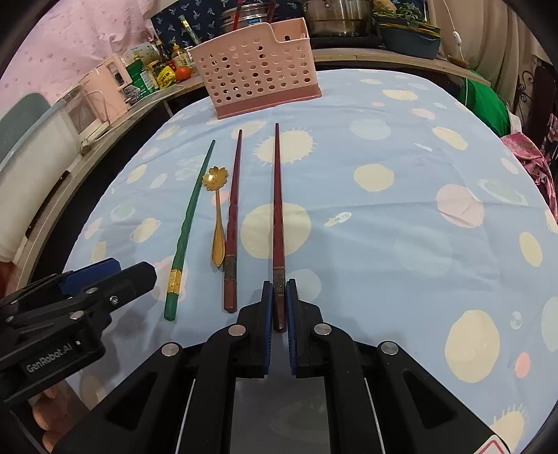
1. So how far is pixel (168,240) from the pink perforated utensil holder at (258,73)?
0.274 metres
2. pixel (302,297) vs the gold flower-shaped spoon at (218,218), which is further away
the gold flower-shaped spoon at (218,218)
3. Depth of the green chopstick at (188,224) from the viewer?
0.183 metres
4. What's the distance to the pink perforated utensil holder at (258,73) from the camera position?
0.264 metres
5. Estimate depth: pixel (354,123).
0.218 metres
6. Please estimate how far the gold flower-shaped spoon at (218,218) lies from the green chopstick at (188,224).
0.031 metres
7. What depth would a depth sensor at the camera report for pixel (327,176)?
0.178 metres
